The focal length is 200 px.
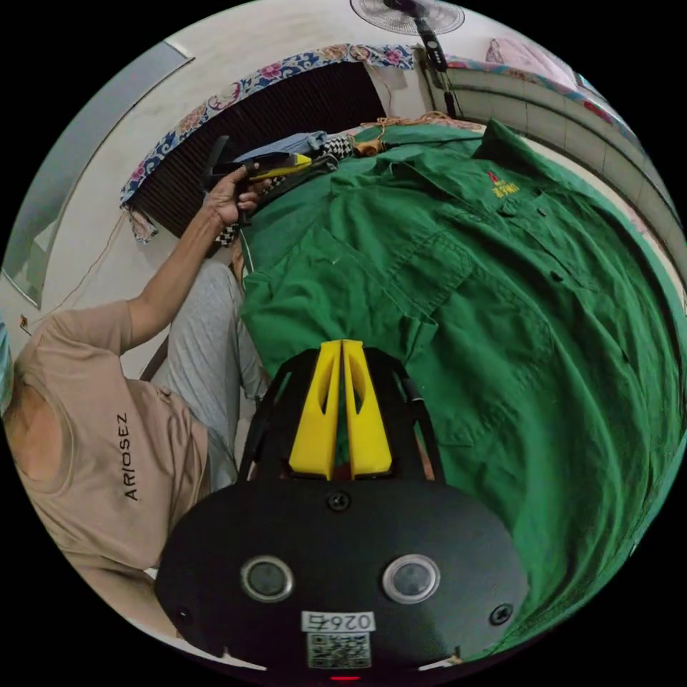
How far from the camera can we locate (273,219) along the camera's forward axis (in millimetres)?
442

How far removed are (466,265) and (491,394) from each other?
15.1 cm

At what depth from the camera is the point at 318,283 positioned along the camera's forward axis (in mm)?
261

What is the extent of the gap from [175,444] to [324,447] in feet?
1.143

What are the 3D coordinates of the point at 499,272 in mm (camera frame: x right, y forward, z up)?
(185, 186, 88)

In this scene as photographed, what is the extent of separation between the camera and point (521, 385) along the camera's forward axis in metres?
0.147

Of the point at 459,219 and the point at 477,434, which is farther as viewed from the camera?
the point at 459,219

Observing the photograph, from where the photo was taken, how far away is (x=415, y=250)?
0.237 m

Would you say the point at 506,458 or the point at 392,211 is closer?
the point at 506,458

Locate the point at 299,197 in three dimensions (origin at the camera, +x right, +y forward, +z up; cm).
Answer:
(-12.2, 44.8, 40.0)

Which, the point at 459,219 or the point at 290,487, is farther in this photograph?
the point at 459,219

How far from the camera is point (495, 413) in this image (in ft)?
0.496

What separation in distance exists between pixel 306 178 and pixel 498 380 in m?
0.678

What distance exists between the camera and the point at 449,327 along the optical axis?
0.196 metres

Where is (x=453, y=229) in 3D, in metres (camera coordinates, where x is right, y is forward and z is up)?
(0.149, 0.223, 0.160)

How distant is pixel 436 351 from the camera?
0.197m

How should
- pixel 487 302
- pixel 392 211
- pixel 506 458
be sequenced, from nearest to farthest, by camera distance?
pixel 506 458, pixel 487 302, pixel 392 211

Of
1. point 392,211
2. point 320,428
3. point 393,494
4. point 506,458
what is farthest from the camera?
point 392,211

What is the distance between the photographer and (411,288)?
229mm

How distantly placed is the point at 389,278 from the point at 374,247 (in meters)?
0.058

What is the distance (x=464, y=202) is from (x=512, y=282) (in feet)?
0.493

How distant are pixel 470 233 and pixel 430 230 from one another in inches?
2.19

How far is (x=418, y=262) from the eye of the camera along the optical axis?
0.756ft
